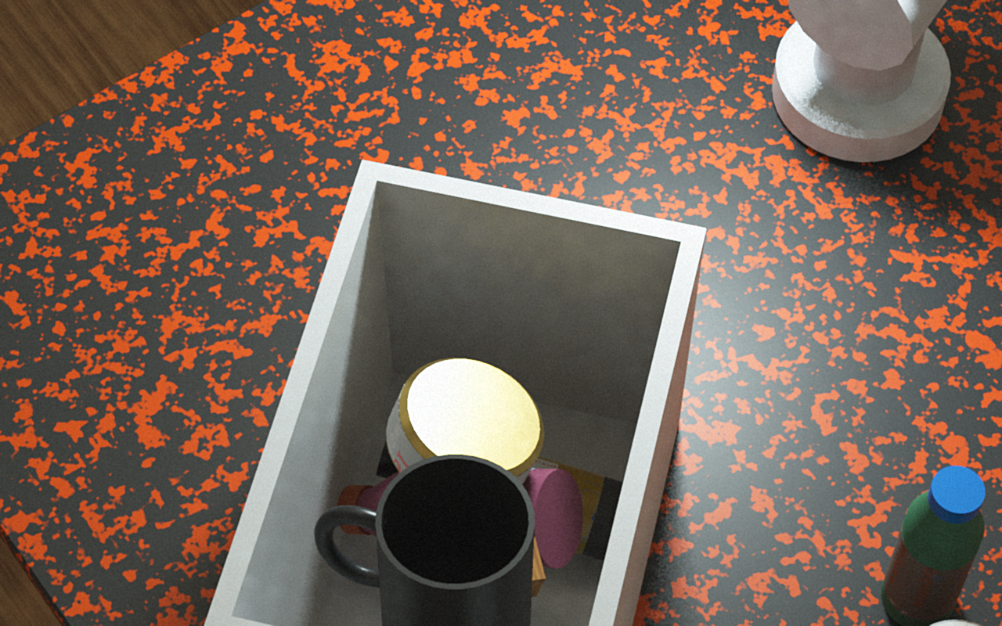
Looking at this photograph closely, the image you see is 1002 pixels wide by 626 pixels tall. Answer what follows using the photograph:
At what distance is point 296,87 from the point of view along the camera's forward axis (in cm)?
157.4

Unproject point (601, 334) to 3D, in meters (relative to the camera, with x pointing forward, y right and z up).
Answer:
(1.346, 0.061, -0.013)

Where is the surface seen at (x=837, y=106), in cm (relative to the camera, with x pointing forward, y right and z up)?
(152.1, 23.0, 14.2)

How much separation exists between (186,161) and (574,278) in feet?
1.195

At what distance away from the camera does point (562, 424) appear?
142.8cm

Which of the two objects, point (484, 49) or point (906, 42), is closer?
point (906, 42)

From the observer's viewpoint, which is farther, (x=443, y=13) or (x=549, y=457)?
(x=443, y=13)

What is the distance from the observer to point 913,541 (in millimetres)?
1276

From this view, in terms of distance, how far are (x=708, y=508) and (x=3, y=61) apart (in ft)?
5.167

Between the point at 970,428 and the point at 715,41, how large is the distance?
35.0cm

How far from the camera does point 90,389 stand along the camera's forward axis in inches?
56.90

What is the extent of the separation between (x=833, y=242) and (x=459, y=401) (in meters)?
0.374

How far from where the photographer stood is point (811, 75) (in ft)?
5.037

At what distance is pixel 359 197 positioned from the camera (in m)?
1.257

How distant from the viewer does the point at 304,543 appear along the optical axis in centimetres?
127.3

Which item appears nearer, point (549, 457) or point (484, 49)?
point (549, 457)

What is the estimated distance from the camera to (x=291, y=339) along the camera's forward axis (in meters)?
1.465

